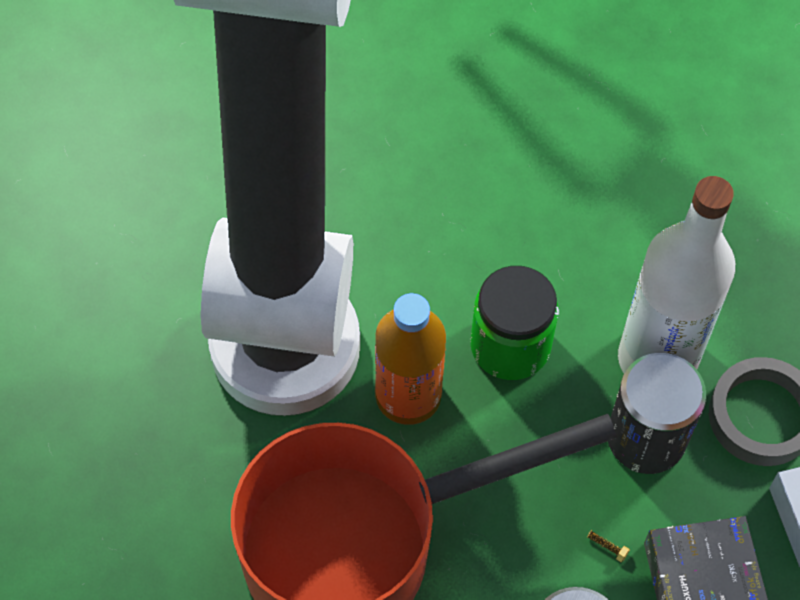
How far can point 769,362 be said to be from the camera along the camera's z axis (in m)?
1.566

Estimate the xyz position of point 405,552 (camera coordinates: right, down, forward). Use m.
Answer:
(0.005, 0.225, 1.497)

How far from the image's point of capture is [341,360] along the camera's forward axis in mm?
1550

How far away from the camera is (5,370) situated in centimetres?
157.9

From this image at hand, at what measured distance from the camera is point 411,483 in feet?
4.821

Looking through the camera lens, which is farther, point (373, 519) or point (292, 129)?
point (373, 519)

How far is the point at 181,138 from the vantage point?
170.1 cm

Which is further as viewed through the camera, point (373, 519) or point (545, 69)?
point (545, 69)

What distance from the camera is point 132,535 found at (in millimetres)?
1506

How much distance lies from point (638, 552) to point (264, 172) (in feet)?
1.631

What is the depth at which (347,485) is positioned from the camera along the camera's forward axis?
60.07 inches

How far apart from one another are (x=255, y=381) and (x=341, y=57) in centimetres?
39.6

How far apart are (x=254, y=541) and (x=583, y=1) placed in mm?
687

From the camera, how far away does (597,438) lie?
4.679ft

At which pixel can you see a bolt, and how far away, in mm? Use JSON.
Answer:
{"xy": [609, 546], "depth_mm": 1497}

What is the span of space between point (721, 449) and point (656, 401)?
134 millimetres

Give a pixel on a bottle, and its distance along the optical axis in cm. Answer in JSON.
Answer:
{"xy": [682, 281], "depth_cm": 140.0}

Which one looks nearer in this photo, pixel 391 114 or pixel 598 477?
pixel 598 477

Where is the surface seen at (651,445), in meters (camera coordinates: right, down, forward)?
(0.221, 0.128, 1.476)
